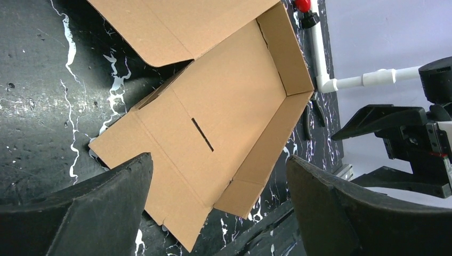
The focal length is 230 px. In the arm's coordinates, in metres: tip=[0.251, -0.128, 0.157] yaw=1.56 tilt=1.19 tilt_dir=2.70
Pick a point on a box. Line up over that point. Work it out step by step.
Box: at (212, 124)
Going straight down, the gripper lands at: (123, 158)
Gap right in the picture: about 0.128 m
Gap up in the picture: about 0.052 m
Picture right, in the arm's axes = (cos(yaw), sin(yaw)) = (cos(1.56), sin(1.56)) = (0.011, 1.000)
Picture up, in the arm's axes = (-sin(yaw), cos(yaw)) = (-1.000, 0.011)
Move = gap right * picture right + gap up * picture up = 0.128 * (0.011, 1.000) + 0.052 * (-1.000, 0.011) = (-0.051, 0.129) m
New position = tip + move = (0.251, -0.128) + (-0.051, 0.129) = (0.200, 0.001) m
Distance to move = sqrt((-0.051)^2 + 0.129^2) = 0.139 m
Lined up before moving (within 0.02 m)? 0.139 >= 0.02, so no
